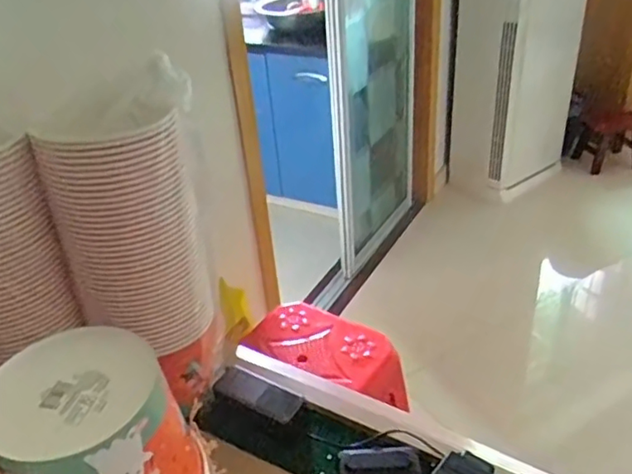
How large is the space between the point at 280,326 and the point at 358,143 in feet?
4.078

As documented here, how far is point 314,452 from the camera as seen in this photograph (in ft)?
2.556

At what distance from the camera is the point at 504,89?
2.581 m

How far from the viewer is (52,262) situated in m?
0.729

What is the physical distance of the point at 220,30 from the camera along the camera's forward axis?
1332 mm

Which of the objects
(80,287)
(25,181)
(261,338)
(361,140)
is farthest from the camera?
(361,140)

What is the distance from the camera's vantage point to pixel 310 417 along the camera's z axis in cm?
81.7

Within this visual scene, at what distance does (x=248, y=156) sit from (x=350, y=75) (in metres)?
0.841

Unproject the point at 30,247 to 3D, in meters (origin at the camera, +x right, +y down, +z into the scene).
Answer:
(-0.337, 0.012, 0.706)

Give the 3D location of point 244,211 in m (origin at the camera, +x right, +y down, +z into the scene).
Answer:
(-0.186, -0.066, 1.567)

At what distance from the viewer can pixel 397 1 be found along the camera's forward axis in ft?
8.527

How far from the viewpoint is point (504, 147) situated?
280.4cm

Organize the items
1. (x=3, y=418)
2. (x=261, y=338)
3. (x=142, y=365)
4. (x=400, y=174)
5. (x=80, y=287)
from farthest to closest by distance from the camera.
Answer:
(x=400, y=174) → (x=261, y=338) → (x=80, y=287) → (x=142, y=365) → (x=3, y=418)

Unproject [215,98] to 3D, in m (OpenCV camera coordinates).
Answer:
(-0.236, -0.327, 1.411)

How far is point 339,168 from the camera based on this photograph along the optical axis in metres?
2.379

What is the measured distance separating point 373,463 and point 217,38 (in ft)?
3.201

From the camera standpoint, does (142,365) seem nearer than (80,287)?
Yes

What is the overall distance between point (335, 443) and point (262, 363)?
0.198 m

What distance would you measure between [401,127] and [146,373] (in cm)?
237.9

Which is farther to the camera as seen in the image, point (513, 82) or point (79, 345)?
point (513, 82)

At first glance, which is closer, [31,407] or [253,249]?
[31,407]

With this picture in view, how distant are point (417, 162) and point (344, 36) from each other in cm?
92.8

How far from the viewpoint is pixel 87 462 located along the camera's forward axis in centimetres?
40.3
